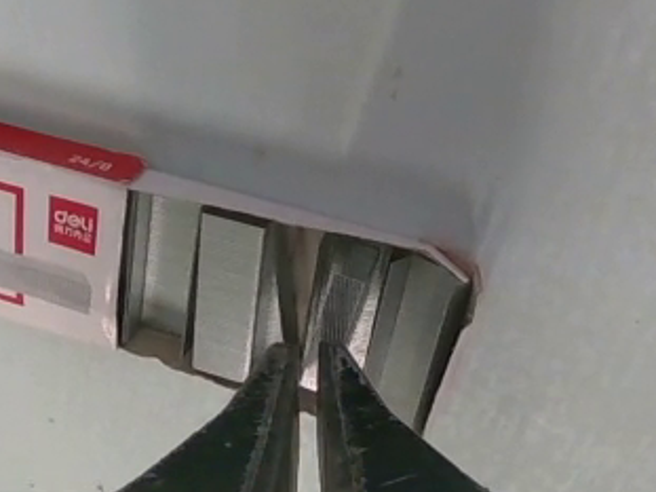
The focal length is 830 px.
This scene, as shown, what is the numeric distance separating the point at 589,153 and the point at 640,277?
0.080ft

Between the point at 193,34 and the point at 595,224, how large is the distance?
75mm

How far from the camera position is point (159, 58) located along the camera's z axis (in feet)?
0.47

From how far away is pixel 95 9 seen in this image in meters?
0.14

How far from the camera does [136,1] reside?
141 mm

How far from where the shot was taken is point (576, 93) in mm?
131

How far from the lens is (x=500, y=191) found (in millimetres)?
141

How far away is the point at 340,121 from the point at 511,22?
0.03 m

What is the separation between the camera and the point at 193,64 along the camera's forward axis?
0.14 m

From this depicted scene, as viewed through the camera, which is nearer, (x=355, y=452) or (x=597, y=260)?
(x=355, y=452)

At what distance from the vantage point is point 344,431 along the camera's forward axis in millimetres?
100

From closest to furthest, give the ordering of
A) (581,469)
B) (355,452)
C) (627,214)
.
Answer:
(355,452) → (627,214) → (581,469)

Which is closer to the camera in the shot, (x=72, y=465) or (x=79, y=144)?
(x=79, y=144)

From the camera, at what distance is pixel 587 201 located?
13.8cm

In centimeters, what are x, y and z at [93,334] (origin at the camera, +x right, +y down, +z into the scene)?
(-4.6, 1.7, 16.1)

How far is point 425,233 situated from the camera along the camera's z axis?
14.7 centimetres

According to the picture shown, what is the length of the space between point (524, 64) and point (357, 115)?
0.093 ft

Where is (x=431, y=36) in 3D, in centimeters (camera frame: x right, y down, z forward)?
(1.6, -3.3, 13.2)

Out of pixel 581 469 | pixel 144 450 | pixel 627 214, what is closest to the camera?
pixel 627 214

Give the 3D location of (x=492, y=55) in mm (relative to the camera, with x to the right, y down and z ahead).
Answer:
(26, -30, 131)

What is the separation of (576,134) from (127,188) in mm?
77

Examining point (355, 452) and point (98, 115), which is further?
point (98, 115)

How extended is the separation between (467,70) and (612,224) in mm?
36
